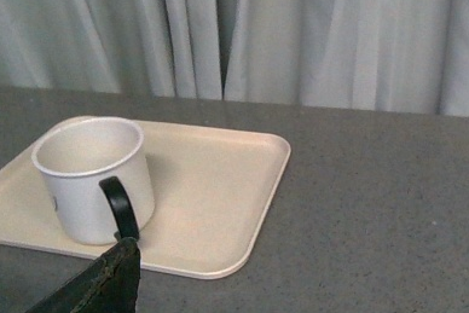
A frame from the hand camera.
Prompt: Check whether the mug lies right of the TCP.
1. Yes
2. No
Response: 2

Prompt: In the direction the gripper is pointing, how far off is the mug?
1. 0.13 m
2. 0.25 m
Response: 2

